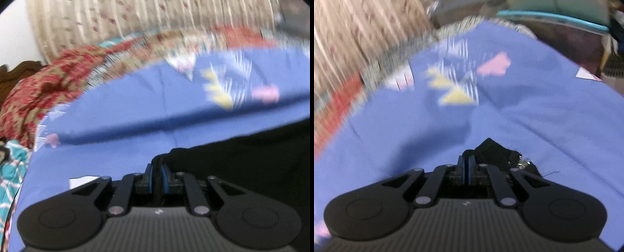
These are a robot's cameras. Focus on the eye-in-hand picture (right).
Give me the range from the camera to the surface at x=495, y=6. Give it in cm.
40 cm
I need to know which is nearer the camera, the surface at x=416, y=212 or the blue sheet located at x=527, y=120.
the surface at x=416, y=212
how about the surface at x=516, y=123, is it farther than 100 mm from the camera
yes
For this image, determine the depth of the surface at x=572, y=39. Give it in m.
0.27 m
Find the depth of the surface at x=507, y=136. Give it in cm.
23 cm
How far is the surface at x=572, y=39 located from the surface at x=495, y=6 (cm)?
31 cm
